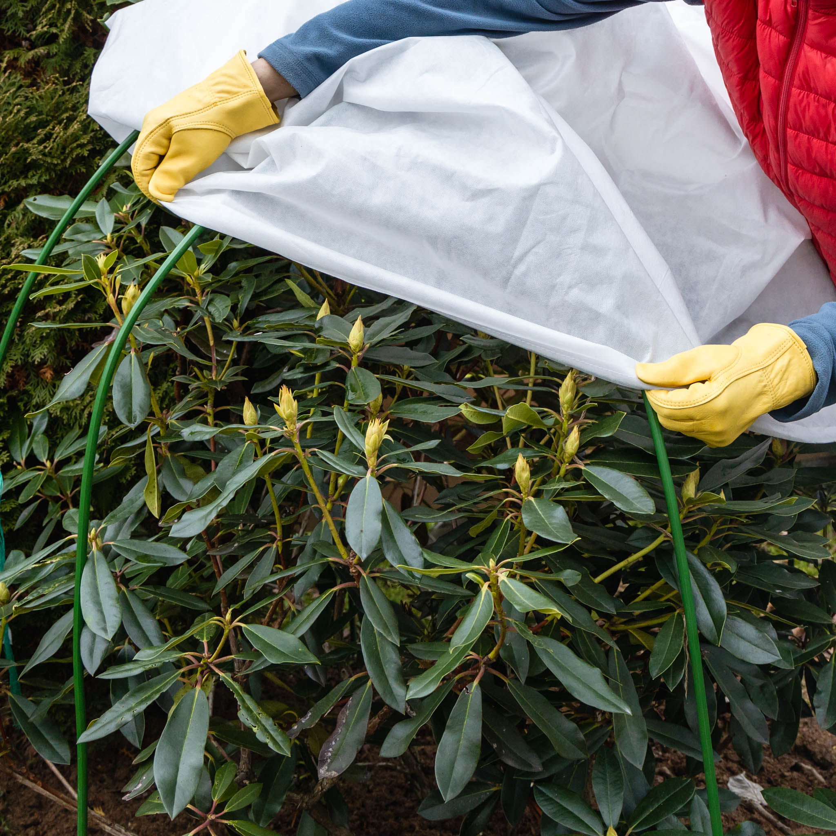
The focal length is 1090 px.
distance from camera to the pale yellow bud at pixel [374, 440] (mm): 1090
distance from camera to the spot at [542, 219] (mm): 1111
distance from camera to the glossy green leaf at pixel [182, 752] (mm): 1072
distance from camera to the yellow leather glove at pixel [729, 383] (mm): 1069
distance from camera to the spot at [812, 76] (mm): 1115
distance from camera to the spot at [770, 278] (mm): 1263
